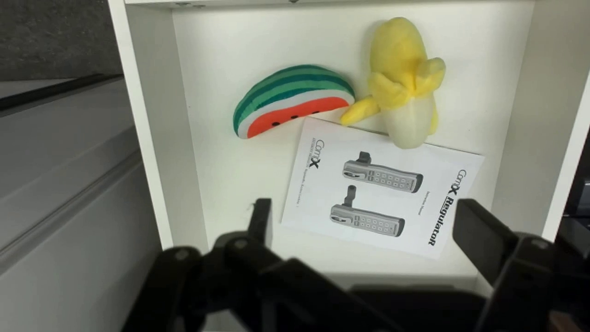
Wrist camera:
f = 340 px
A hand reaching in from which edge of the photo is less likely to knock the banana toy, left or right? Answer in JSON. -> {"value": "left"}
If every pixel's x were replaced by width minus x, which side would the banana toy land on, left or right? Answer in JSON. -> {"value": "left"}
